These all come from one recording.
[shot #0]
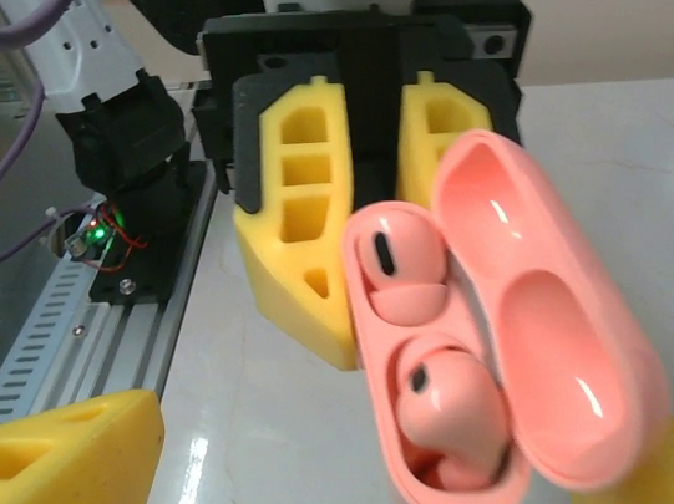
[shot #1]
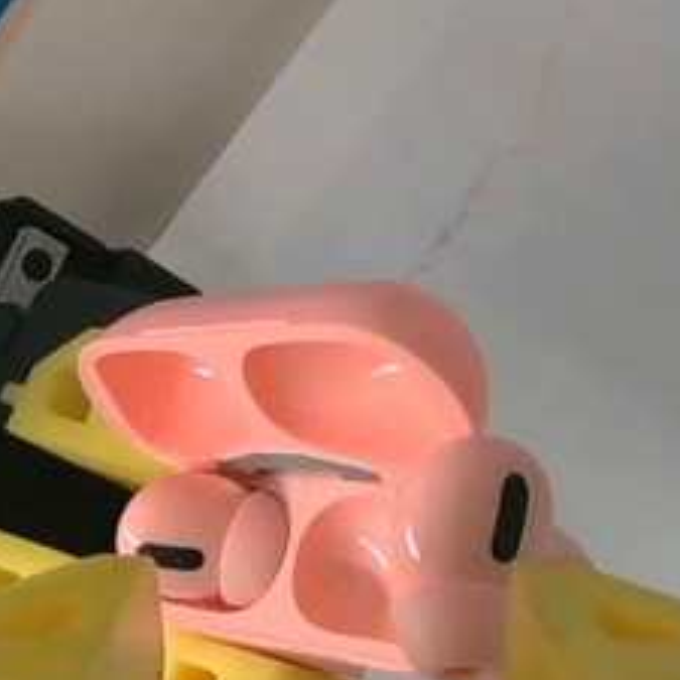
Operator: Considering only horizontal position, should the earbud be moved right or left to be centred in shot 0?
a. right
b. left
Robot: b.
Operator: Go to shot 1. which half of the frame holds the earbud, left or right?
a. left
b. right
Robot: a.
